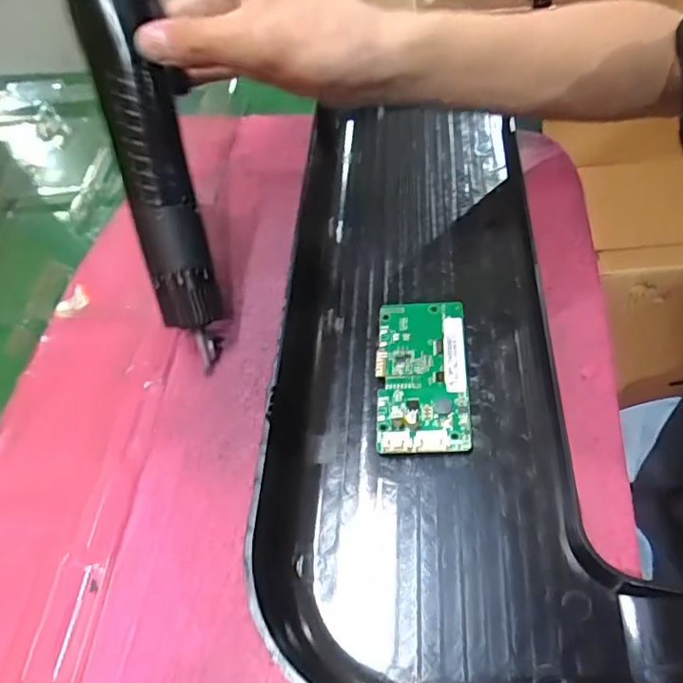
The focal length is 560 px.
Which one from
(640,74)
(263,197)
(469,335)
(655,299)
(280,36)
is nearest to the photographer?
(280,36)

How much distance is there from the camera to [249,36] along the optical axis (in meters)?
0.274

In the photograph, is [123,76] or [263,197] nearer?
[123,76]

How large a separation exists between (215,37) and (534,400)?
232 millimetres

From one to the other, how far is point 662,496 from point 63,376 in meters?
0.424

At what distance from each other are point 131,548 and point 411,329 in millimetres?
180

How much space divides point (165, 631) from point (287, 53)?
27.1 cm

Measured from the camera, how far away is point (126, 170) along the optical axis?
0.976 feet

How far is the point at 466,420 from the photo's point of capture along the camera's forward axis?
27.5 centimetres

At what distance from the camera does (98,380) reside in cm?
34.2

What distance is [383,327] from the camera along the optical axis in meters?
0.319

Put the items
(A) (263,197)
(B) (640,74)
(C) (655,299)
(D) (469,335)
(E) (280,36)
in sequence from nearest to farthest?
(E) (280,36) → (D) (469,335) → (B) (640,74) → (A) (263,197) → (C) (655,299)

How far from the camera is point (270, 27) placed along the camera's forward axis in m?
0.270

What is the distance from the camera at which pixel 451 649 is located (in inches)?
8.60

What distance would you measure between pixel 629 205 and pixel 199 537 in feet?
4.143

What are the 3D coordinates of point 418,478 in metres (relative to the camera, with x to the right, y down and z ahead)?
(0.038, 0.067, 0.264)

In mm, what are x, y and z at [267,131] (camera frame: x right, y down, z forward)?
(-54, -161, 458)

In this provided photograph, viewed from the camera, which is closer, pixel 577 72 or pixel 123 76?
pixel 123 76

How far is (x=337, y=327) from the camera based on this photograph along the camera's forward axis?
33.3 cm

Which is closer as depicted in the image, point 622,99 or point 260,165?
point 622,99

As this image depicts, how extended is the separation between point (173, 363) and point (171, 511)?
3.46 inches

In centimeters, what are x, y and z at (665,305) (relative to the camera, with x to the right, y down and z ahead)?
(41.3, -4.5, 66.0)

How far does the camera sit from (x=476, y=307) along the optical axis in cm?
32.1
